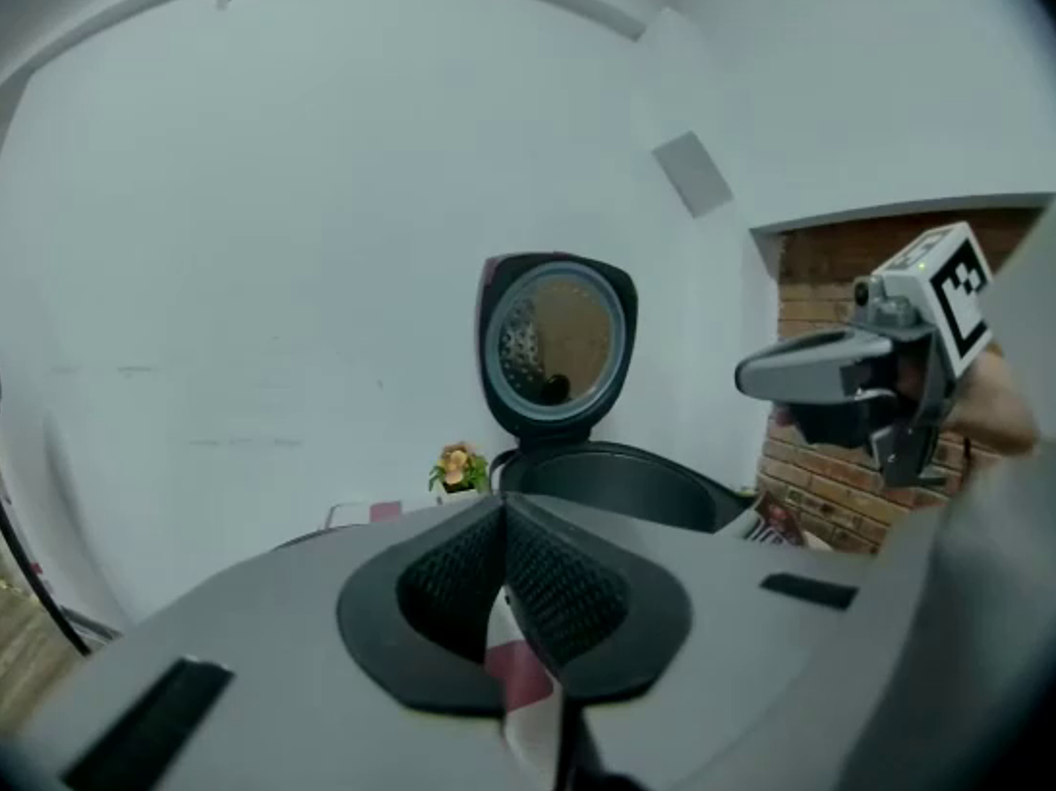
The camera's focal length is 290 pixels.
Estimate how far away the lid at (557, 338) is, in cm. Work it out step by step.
Physical span ~ 26.2 cm
Edges: (557, 256), (557, 436)
Span in pixels = 436 - 256 = 180 px
Depth = focal length * physical span / span in pixels = 290 * 26.2 / 180 = 42.2 cm
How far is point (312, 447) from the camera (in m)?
0.494
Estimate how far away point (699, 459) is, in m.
0.742
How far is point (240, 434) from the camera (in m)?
0.445
